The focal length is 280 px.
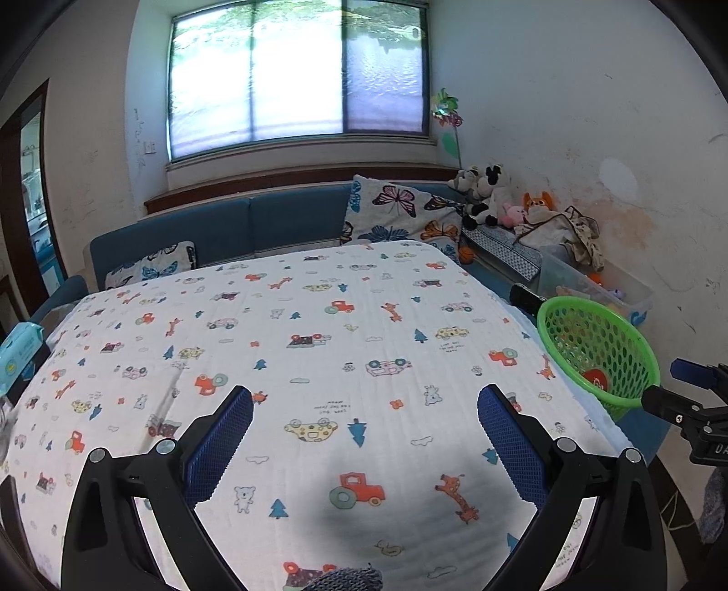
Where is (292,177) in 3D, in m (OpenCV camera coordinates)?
(-0.407, -0.763, 1.459)

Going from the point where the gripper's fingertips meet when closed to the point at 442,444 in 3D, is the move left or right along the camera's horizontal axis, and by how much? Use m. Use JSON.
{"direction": "right", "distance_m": 0.074}

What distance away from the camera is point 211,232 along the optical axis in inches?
47.49

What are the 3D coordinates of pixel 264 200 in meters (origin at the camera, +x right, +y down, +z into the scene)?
(-0.476, -0.527, 1.222)

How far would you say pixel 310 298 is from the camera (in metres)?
0.460

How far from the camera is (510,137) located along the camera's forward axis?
1143 millimetres

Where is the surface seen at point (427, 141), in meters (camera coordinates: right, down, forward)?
(0.503, -1.330, 1.889)

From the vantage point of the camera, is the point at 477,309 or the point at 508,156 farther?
the point at 508,156

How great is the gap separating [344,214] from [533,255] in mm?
893

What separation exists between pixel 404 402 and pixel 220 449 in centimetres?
23.0

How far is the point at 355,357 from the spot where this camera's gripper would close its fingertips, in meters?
0.212

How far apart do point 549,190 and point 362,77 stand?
5.232 feet

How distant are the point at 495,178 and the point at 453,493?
142.7cm

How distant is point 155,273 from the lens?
1.036 meters

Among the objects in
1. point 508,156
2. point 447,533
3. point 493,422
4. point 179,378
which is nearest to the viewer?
point 493,422

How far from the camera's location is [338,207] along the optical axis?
4.267ft

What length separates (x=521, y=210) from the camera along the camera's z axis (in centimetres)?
113.0

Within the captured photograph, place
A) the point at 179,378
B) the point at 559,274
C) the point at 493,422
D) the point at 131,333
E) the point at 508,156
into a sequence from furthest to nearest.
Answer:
the point at 508,156
the point at 559,274
the point at 131,333
the point at 179,378
the point at 493,422

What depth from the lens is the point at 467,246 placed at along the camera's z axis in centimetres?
139.3

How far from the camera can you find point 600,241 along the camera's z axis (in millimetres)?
800

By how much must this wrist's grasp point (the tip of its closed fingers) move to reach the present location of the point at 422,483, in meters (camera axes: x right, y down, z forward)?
(0.051, 0.114, 0.071)

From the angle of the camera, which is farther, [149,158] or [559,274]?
[149,158]

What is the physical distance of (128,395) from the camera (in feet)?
0.868

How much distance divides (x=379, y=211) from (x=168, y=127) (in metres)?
1.814

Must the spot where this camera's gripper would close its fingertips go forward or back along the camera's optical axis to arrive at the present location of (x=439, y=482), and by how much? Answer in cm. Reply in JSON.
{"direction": "forward", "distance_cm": 7.1}

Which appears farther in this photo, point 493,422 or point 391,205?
point 391,205

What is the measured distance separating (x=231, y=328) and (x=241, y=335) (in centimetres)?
3.1
